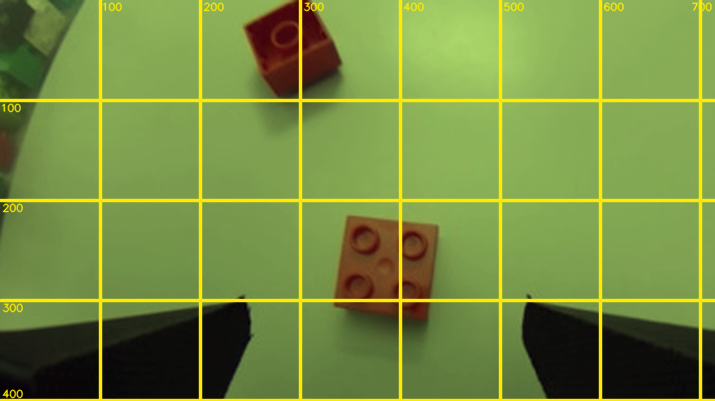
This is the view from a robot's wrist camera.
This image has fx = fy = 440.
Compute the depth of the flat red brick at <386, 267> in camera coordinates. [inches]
approx. 5.6 inches
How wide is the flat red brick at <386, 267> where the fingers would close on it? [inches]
approx. 1.2 inches
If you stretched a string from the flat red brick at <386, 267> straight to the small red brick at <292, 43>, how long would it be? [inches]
approx. 3.8 inches
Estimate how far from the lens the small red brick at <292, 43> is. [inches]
approx. 6.6 inches
